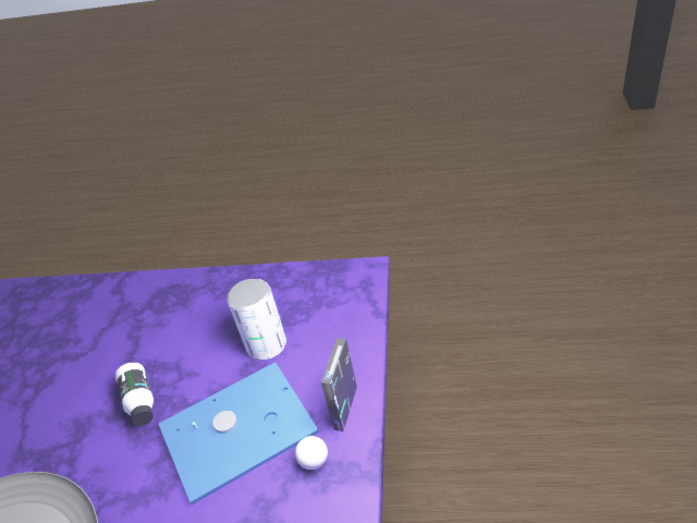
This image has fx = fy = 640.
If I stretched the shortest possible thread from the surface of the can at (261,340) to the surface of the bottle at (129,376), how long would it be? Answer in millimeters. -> approx. 154 millimetres
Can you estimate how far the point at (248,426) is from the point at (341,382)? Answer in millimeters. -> approx. 158 millimetres
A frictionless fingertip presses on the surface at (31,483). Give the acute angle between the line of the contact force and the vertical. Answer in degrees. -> approx. 29°
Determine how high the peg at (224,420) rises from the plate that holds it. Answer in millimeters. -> approx. 8 millimetres
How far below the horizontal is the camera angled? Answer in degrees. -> approx. 42°
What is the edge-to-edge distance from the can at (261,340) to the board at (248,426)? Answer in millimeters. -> approx. 14 millimetres
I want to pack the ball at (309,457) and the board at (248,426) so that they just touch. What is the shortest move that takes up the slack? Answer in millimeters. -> approx. 17 millimetres
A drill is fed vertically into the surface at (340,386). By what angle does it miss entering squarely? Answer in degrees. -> approx. 90°
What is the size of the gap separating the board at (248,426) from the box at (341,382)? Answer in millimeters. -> approx. 21 millimetres
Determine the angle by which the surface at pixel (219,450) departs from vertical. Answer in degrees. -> approx. 90°
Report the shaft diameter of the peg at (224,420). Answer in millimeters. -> approx. 34 millimetres
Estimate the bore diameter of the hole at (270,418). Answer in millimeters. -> approx. 20 millimetres
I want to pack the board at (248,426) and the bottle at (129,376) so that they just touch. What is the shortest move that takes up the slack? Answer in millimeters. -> approx. 11 millimetres
